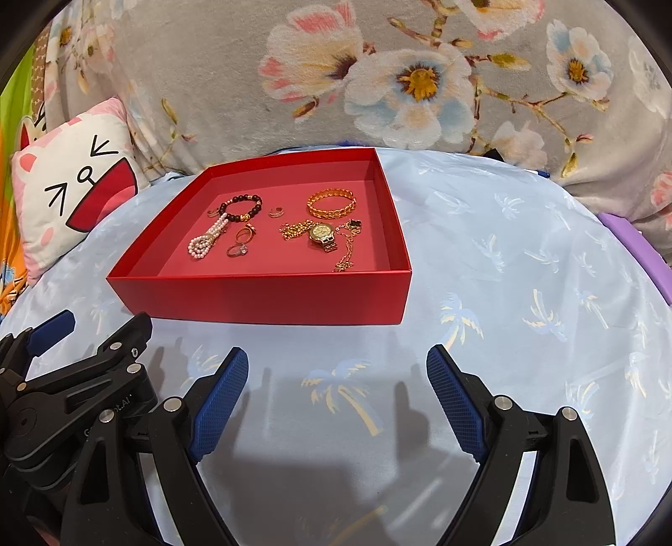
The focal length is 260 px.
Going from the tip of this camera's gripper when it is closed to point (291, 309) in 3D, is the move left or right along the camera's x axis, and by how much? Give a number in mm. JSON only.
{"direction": "left", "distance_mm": 30}

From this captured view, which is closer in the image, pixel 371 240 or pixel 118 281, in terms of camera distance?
pixel 118 281

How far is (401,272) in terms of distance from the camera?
0.465 ft

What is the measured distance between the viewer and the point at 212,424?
69mm

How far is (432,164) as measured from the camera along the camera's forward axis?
0.34 metres

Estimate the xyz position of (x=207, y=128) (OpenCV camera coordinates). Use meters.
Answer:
(-0.259, -0.305, 0.403)

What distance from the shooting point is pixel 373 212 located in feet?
0.91

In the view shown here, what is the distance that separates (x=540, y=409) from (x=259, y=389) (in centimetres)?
17.8

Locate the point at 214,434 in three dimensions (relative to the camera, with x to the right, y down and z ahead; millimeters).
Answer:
(-41, 50, 69)

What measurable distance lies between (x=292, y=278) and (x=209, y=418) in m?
0.09

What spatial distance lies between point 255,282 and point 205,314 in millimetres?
62

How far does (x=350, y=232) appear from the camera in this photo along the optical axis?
9.94 inches

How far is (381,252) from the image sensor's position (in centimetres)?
22.8

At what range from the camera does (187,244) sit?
26.1 centimetres

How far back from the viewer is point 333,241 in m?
0.23

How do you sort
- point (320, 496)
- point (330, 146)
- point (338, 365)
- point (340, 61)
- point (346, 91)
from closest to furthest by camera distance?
point (320, 496) < point (338, 365) < point (340, 61) < point (346, 91) < point (330, 146)

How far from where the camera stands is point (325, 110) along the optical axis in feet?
1.24

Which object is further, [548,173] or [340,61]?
[548,173]

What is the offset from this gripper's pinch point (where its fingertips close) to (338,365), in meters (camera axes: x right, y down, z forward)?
(0.000, 0.014, 0.025)

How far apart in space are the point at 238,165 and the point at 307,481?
1.166 feet

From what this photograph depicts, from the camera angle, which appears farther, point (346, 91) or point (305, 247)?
point (346, 91)

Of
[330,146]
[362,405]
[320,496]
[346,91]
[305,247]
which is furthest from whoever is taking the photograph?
[330,146]

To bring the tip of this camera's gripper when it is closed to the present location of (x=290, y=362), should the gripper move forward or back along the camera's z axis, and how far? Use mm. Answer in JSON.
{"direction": "forward", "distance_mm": 27}

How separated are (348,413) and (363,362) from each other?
3.5 centimetres

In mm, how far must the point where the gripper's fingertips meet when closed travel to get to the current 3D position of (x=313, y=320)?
47

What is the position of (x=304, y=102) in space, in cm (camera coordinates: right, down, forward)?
(-5.7, -30.7, 36.5)
